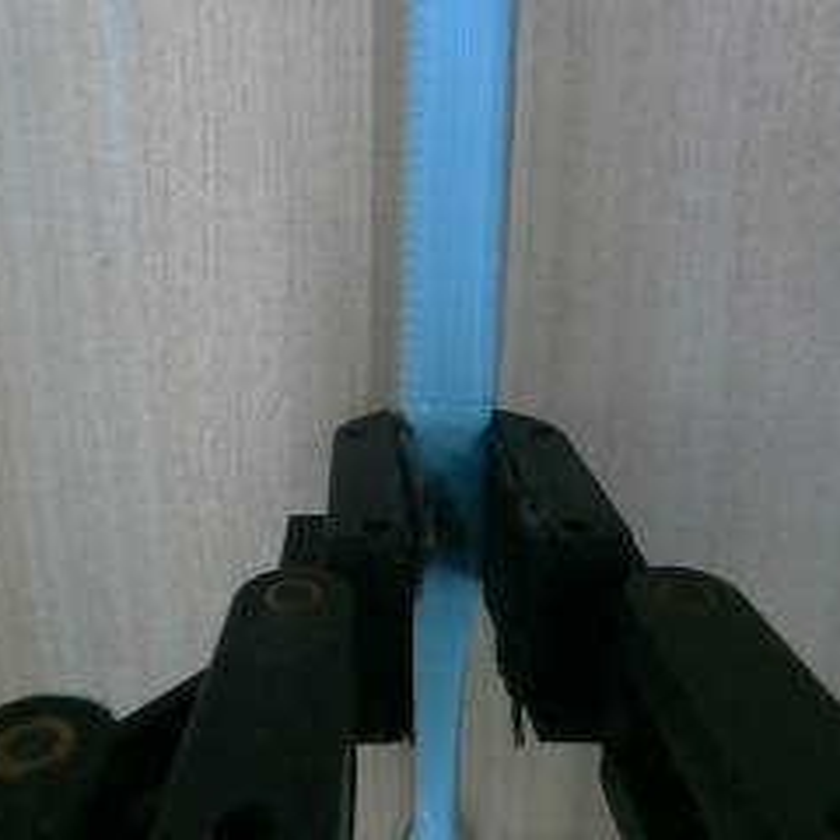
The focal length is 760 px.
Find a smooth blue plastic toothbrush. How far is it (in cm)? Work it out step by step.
Location: (453, 264)
Endpoints: (402, 418), (489, 420)
Span in the image = √((489 − 402)² + (420 − 418)²) = 87 px
True span ≈ 1.1 cm
Depth = focal length × true span / span in the image = 760 × 1.1 / 87 = 9.6 cm
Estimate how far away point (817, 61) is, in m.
0.103
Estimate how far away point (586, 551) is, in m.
0.071
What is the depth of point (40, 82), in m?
0.103
